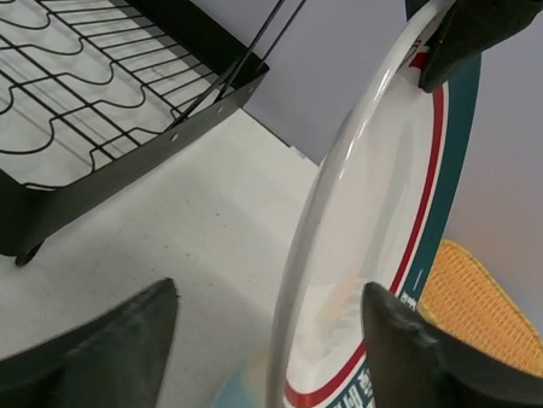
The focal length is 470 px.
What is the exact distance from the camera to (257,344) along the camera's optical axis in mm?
335

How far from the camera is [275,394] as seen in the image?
0.14 m

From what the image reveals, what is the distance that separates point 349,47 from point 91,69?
0.909 feet

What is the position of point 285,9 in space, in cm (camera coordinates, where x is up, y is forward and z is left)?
(21.9, 54.8, -1.6)

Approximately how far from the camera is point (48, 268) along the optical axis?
0.935ft

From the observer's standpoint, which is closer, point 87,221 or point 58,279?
point 58,279

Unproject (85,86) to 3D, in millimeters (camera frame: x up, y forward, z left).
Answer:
(99, 412, 158)

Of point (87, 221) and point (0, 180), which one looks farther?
point (87, 221)

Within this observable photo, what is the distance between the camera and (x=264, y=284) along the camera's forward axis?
38.3cm

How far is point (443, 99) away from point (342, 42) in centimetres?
34.2

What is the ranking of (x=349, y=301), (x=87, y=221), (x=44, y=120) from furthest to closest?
(x=44, y=120) > (x=87, y=221) > (x=349, y=301)

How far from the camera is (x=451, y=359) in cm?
8.2

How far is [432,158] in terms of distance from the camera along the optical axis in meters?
0.25

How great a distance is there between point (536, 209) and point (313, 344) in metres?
0.46

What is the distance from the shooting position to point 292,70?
1.886 feet

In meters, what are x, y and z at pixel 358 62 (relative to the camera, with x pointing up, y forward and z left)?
(0.160, 0.547, -0.100)

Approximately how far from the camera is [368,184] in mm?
204

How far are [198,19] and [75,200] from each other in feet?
1.22

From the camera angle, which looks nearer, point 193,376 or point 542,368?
point 193,376

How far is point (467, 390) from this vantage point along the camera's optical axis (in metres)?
0.06

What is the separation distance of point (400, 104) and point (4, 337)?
22.6cm

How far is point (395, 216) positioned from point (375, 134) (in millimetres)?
70

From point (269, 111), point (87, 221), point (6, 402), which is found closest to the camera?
point (6, 402)
